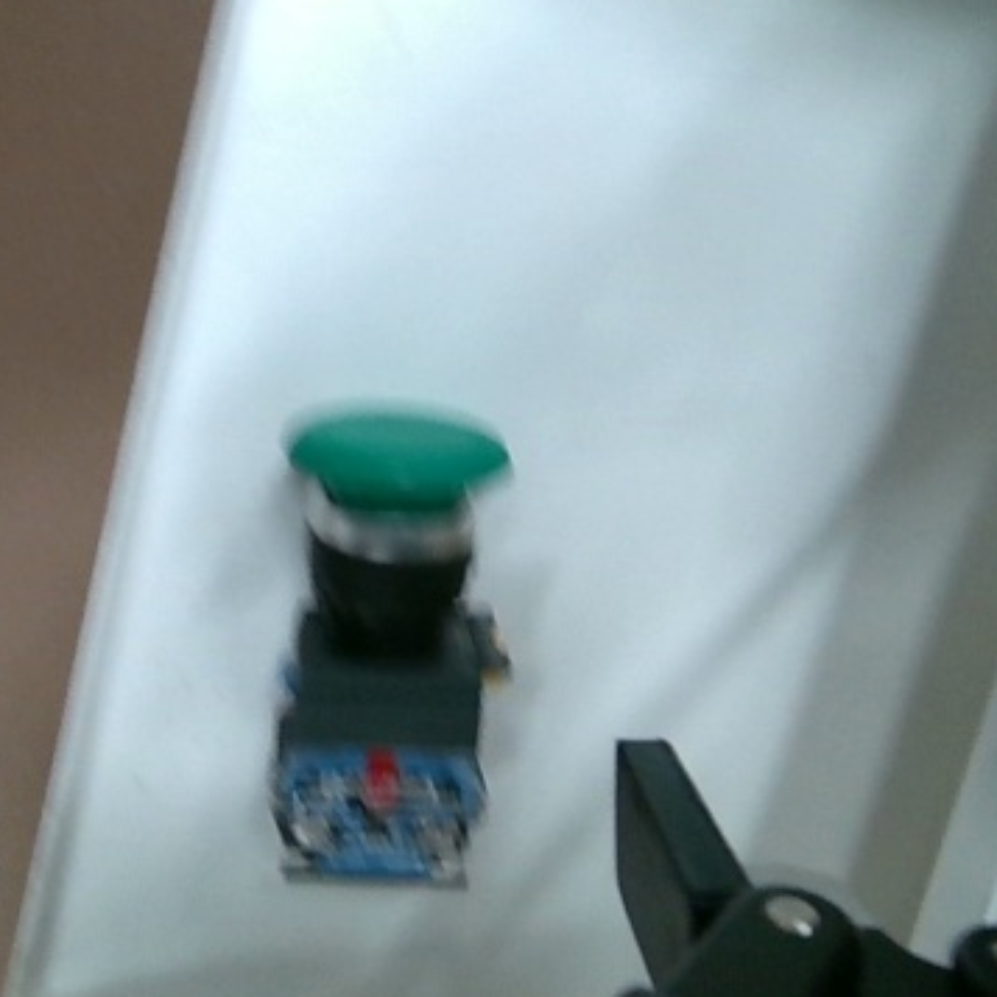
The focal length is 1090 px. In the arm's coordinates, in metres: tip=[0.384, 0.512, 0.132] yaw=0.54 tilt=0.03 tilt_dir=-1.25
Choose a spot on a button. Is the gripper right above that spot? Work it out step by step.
Button: pixel (389, 635)
Going straight down, the gripper lands at: (325, 562)
Offset right in the image ≈ 0.015 m
Offset up in the image ≈ -0.018 m
Image right, in the arm's axes = (cos(yaw), sin(yaw)) = (cos(0.54), sin(0.54)) = (0.858, 0.514)
Image up, in the arm's axes = (-sin(yaw), cos(yaw)) = (-0.514, 0.858)
Move = offset right · image right + offset up · image up = 0.015 · (0.858, 0.514) + (-0.018) · (-0.514, 0.858) = (0.022, -0.008) m
Target = tip + move = (0.384, 0.512) + (0.022, -0.008) = (0.406, 0.504) m
Length of the move = √(0.022² + (-0.008)²) = 0.023 m
Lined up (within 0.02 m)? 0.023 ≥ 0.02, so no
